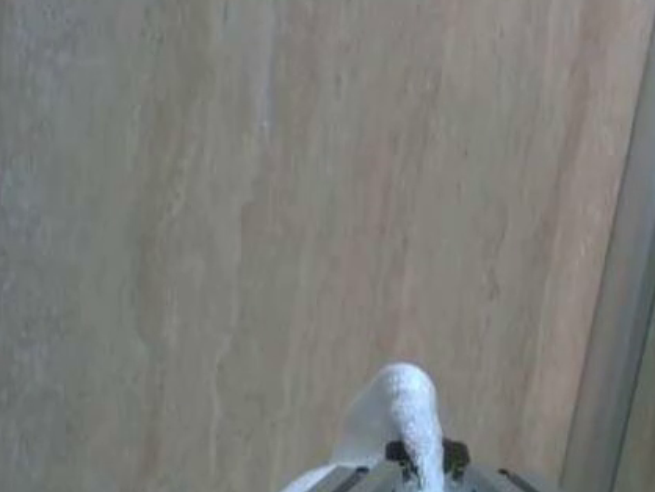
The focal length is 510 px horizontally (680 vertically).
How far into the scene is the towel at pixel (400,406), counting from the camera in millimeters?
171

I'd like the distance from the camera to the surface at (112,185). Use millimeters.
301

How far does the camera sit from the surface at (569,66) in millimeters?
421

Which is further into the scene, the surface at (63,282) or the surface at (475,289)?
surface at (475,289)

